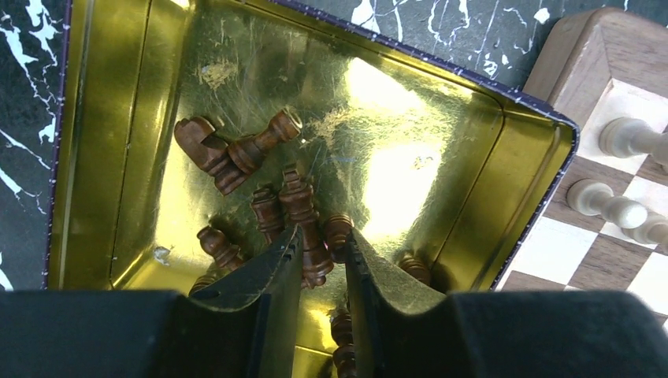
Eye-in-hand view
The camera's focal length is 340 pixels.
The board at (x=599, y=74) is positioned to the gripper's right.
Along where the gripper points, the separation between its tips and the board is 4.2 cm.
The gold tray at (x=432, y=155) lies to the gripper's right.
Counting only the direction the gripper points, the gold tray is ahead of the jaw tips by 3.8 cm.
